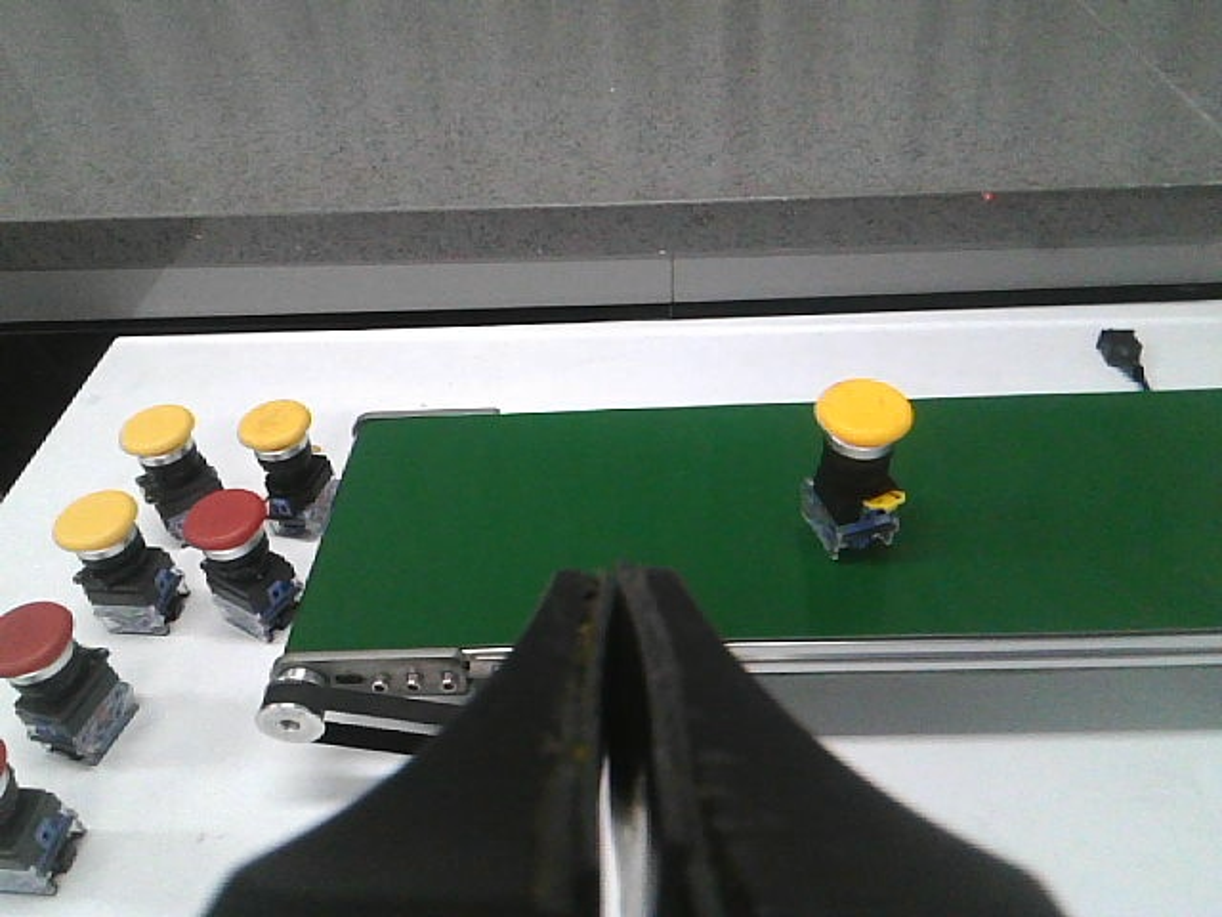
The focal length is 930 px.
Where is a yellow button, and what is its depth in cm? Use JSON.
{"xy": [863, 411], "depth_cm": 37.9}
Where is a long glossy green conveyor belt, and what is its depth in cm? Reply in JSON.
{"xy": [1062, 514], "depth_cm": 42.7}
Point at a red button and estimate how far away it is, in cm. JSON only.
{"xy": [35, 631], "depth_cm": 40.2}
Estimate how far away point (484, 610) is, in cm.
40.7
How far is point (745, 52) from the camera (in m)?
0.805
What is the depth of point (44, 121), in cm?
76.2
